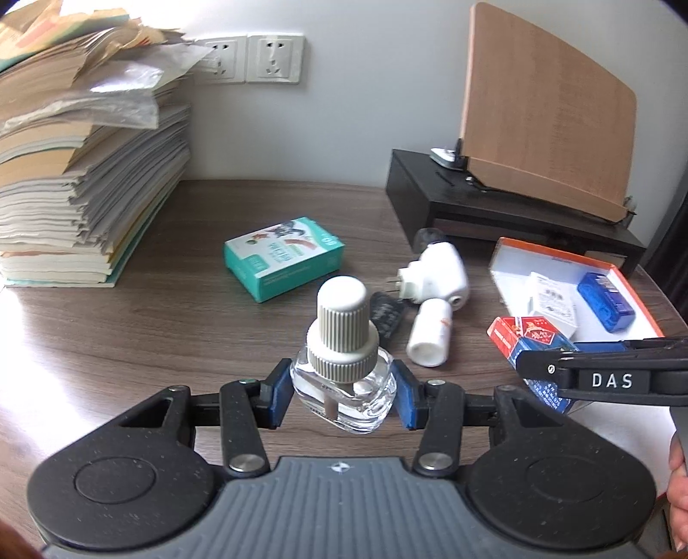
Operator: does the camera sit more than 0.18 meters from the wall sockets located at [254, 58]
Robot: Yes
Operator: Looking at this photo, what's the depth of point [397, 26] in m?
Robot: About 0.359 meters
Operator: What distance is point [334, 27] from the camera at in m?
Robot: About 0.358 meters
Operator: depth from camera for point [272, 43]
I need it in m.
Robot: About 0.361 meters
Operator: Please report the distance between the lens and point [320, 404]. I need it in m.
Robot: About 0.125 meters
